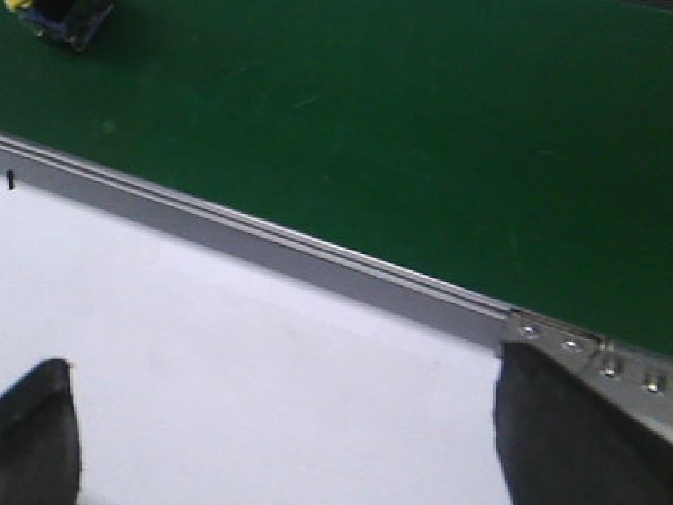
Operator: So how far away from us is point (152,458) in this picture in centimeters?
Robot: Around 34.4 cm.
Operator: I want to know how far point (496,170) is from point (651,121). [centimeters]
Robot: Somewhere around 6.4 cm.
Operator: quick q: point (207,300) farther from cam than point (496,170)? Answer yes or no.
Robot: yes
